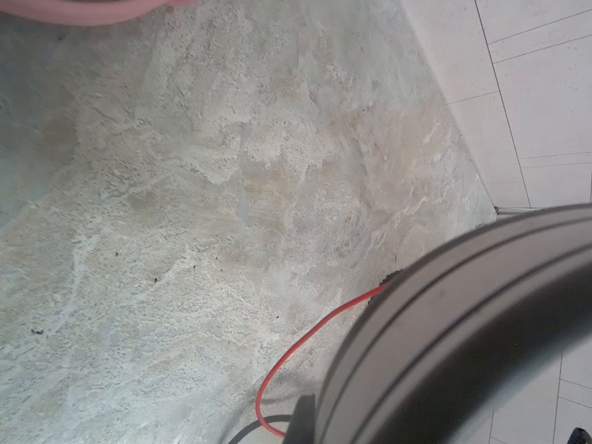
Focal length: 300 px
What is the distance between the surface at (69, 89) and the surface at (84, 79), measured point to point? Answer in centimeters.
0.9
How far back is the surface at (246, 240) relative to the surface at (69, 89), as seen by the camera? Answer in centimeters.
7.6
What distance separates the surface at (434, 78) from the camera? Answer in centimeters.
48.9
closer one? the surface at (84, 79) / the surface at (409, 215)
surface at (84, 79)
From the camera, how far is the surface at (15, 306)? Answer in centimeters.
15.2
Would you say the surface at (102, 7) sits under 7.2 centimetres away from the camera?
Nope
Say how far the surface at (102, 7) is from the surface at (15, 306). Answer in centimeters.
13.5
